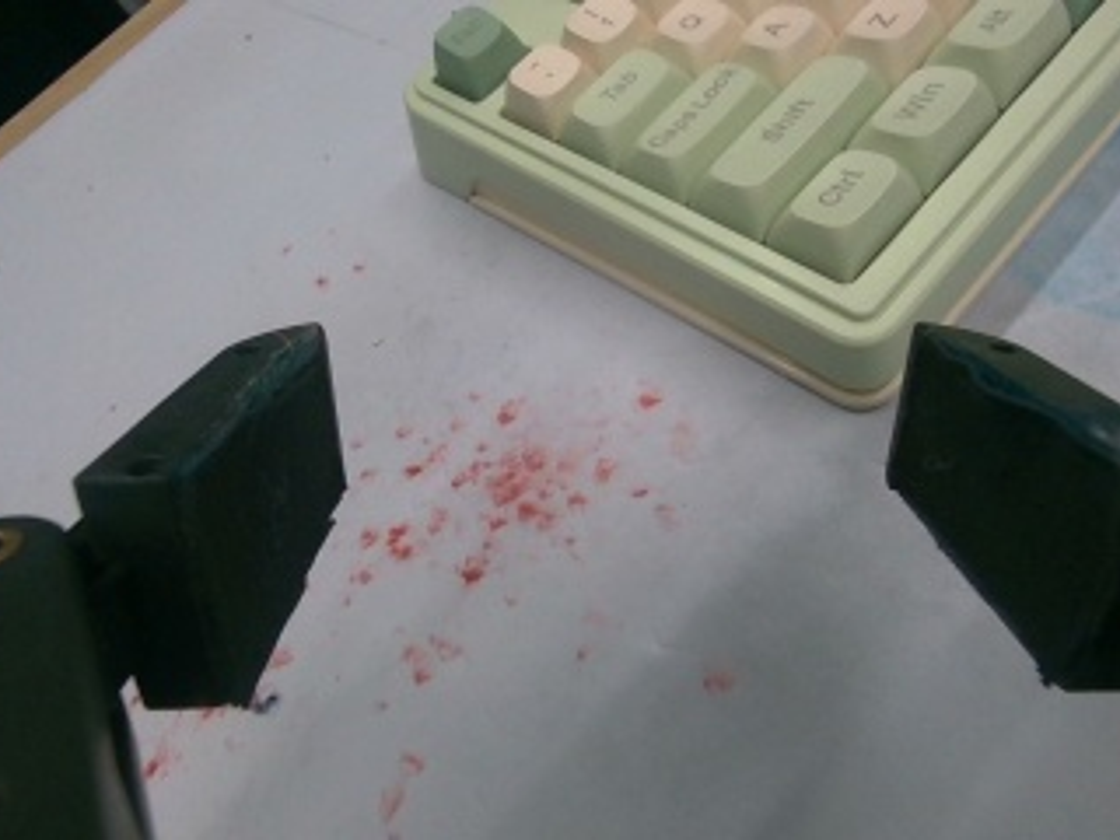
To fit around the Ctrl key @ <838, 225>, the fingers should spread 2.2 centimetres.
